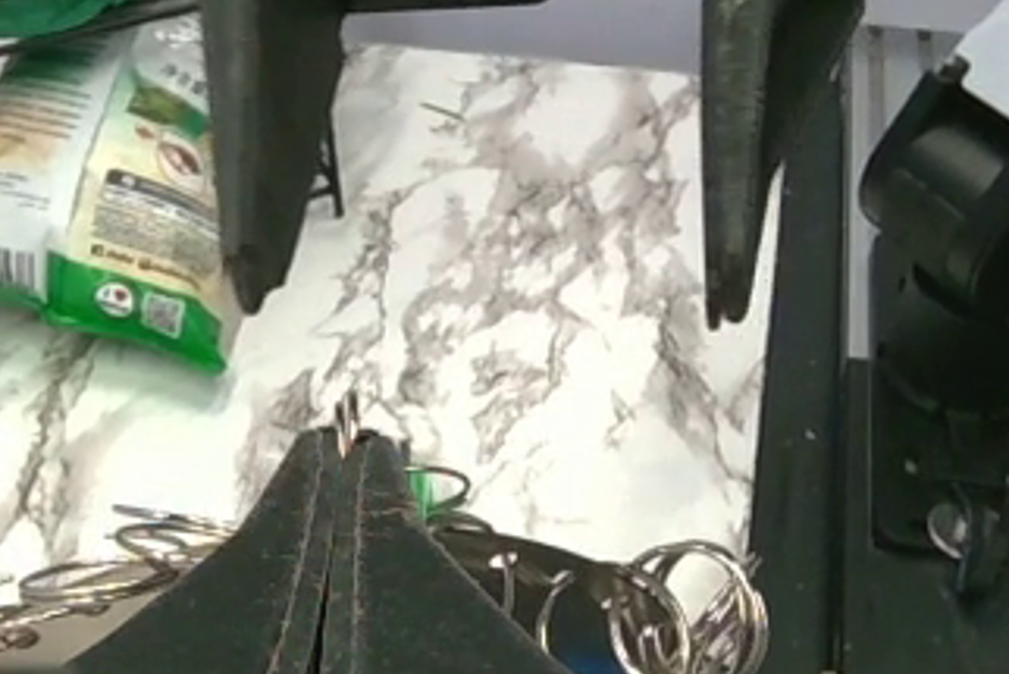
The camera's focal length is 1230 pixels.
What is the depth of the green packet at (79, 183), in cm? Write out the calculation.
True size ≈ 13.9 cm
Edge pixels: (46, 319), (116, 36)
Apparent size = sqrt((116 - 46)^2 + (319 - 36)^2) = 292 px
Depth = focal length * true size / apparent size = 1230 * 13.9 / 292 = 58.6 cm
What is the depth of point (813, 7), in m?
0.175
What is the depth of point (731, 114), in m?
0.151
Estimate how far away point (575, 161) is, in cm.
69.8
